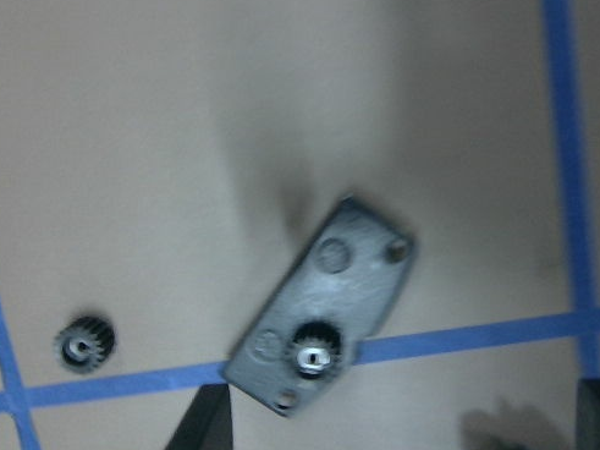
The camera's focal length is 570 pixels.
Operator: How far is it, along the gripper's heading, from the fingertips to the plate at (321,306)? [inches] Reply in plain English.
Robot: Estimated 3 inches.
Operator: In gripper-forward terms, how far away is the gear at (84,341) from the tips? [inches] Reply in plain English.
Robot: 4 inches more.
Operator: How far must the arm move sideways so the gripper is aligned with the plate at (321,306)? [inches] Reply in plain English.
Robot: My estimate is 1 inch left.
